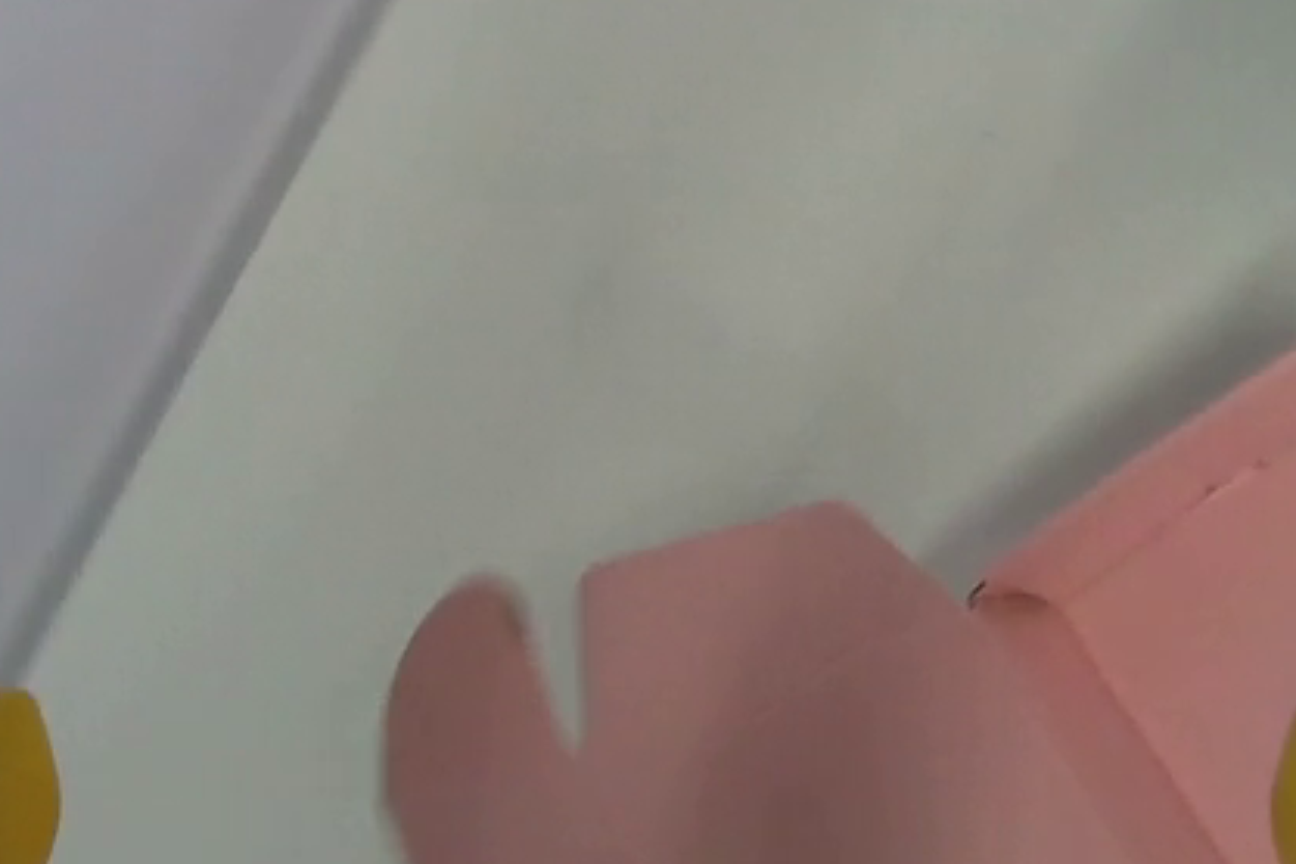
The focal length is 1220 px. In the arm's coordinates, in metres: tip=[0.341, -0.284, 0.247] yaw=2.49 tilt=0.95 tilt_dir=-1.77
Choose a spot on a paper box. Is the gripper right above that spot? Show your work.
Paper box: at (1272, 585)
Where the gripper would land: (1194, 765)
Gap right in the picture ≈ 0.023 m
Gap up in the picture ≈ 0.039 m
Picture right, in the arm's axes = (cos(yaw), sin(yaw)) = (cos(2.49), sin(2.49)) = (-0.795, 0.606)
Picture up, in the arm's axes = (-sin(yaw), cos(yaw)) = (-0.606, -0.795)
Move = gap right * picture right + gap up * picture up = 0.023 * (-0.795, 0.606) + 0.039 * (-0.606, -0.795) = (-0.042, -0.017) m
New position = tip + move = (0.341, -0.284) + (-0.042, -0.017) = (0.299, -0.301) m
Distance to move = sqrt((-0.042)^2 + (-0.017)^2) = 0.045 m
Lined up (within 0.02 m)? 0.045 >= 0.02, so no
